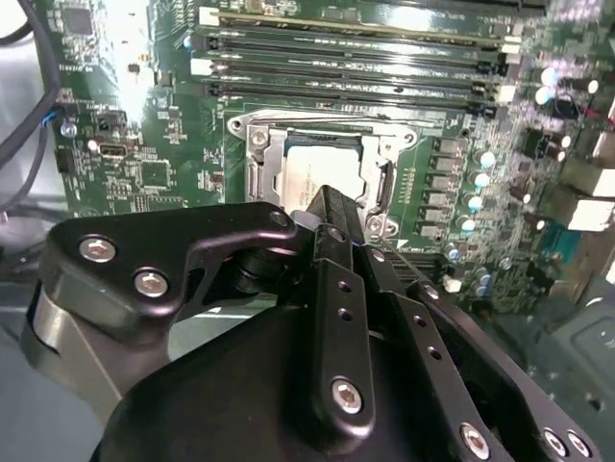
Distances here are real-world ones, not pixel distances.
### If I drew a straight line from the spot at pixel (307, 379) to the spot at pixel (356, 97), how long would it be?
Approximately 168 mm

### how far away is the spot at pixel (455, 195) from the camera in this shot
Approximately 230 mm

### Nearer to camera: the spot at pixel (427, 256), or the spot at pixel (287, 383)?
The spot at pixel (287, 383)

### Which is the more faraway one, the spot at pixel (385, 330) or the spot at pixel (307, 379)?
The spot at pixel (385, 330)

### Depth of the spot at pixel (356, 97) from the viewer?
Approximately 200 mm

